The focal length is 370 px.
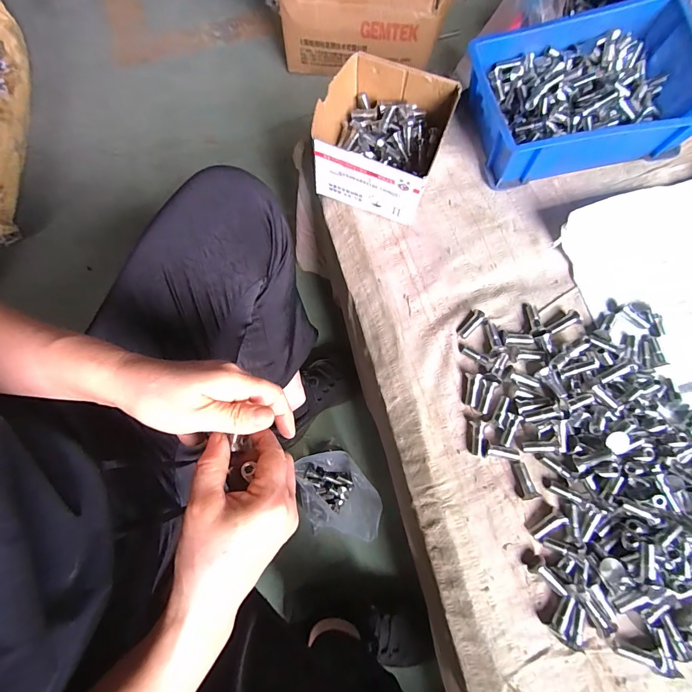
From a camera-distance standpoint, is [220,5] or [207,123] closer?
[207,123]

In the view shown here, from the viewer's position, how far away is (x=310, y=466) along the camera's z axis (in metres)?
0.643

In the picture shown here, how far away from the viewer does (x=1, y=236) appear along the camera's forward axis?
0.782m

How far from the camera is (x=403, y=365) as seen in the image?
41.0cm

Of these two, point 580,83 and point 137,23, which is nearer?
point 580,83

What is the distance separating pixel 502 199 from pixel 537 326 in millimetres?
180

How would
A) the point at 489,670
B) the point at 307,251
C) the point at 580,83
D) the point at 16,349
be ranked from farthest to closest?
1. the point at 307,251
2. the point at 580,83
3. the point at 489,670
4. the point at 16,349

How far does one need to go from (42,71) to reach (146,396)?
1.225 meters

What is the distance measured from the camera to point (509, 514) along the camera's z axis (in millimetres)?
366

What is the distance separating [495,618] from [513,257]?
1.262 ft

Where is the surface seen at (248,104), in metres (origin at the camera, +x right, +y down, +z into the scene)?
(-0.251, -0.620, 0.954)

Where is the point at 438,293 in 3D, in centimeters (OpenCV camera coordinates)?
(11.0, -6.3, 44.3)

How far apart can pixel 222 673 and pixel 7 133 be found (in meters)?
1.215

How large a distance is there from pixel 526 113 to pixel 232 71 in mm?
862

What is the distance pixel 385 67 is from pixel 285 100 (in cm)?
61.9

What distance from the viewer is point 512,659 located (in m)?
0.334

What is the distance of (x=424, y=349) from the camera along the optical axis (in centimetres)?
41.8

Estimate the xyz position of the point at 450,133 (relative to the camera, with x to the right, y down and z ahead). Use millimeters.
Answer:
(144, -293, 511)

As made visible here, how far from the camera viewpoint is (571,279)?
0.453m

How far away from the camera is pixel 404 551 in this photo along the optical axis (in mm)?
626

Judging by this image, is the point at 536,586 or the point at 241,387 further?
the point at 536,586

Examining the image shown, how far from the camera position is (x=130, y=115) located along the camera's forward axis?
3.039ft

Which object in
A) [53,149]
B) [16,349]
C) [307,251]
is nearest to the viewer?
[16,349]
